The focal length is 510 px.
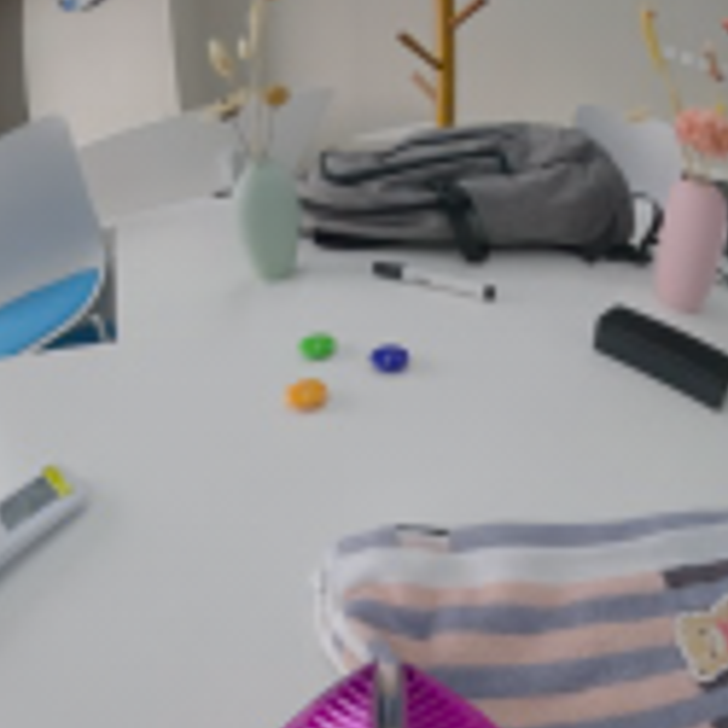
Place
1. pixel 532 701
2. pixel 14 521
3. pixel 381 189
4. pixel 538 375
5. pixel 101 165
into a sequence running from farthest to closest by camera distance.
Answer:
pixel 101 165 → pixel 381 189 → pixel 538 375 → pixel 14 521 → pixel 532 701

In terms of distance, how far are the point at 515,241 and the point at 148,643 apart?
600mm

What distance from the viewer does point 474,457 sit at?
31.0 cm

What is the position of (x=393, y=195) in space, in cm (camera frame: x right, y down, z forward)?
(3.3, -20.8, 59.8)

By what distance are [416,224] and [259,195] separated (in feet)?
0.628

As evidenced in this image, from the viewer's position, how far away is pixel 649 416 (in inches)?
13.40

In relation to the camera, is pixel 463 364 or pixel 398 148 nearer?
pixel 463 364

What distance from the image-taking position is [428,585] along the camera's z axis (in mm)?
215

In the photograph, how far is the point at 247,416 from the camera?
36.2cm

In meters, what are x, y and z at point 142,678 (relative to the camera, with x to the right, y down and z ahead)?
(-0.108, 0.140, 0.188)

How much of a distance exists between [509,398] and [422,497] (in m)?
0.122

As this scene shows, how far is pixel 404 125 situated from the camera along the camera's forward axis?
8.029ft

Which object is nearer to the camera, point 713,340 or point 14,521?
point 14,521

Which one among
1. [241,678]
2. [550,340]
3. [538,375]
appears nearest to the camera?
[241,678]

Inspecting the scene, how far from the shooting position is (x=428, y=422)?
0.343 meters

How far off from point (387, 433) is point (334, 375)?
0.277ft

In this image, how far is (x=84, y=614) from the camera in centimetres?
21.8

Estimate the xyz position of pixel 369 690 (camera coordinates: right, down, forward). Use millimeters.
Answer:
(1, 84, 113)

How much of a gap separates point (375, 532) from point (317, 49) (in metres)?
2.662

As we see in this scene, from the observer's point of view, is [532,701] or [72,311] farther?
[72,311]

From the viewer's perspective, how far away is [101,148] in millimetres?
1301

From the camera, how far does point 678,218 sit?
18.36 inches

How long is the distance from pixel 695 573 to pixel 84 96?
283.0cm
